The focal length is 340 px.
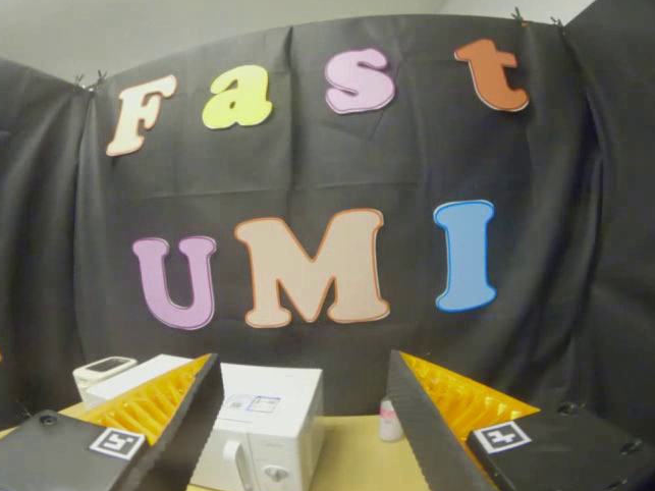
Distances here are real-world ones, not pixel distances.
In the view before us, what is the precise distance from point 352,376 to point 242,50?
3.889 ft

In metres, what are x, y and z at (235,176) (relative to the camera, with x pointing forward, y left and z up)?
(0.862, 0.251, 0.213)

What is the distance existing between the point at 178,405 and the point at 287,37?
1128mm

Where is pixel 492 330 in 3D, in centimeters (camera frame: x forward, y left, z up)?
(78.8, -45.2, -26.9)

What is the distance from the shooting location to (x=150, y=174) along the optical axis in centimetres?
90.6

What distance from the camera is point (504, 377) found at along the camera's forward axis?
0.79 m

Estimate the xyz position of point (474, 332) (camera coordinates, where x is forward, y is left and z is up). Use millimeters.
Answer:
(795, -396, -270)

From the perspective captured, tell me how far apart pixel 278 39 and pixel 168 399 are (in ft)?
3.70

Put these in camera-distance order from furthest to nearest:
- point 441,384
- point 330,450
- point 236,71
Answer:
point 236,71 → point 330,450 → point 441,384

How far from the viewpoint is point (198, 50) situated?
2.961 feet

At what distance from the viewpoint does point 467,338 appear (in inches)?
31.38

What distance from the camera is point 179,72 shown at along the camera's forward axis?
2.975 ft

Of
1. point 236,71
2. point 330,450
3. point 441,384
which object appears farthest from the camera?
point 236,71

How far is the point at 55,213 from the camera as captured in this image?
2.840 ft

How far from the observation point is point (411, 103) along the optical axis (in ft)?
2.65

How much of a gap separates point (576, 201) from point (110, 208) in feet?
4.84

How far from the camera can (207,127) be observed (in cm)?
88.2

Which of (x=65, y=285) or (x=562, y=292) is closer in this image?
(x=562, y=292)

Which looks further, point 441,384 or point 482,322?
point 482,322

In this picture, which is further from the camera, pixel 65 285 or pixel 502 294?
pixel 65 285

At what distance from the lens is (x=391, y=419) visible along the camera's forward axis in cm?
67.3

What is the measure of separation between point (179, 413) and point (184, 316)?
34.96 inches

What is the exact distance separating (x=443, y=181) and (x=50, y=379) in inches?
58.02
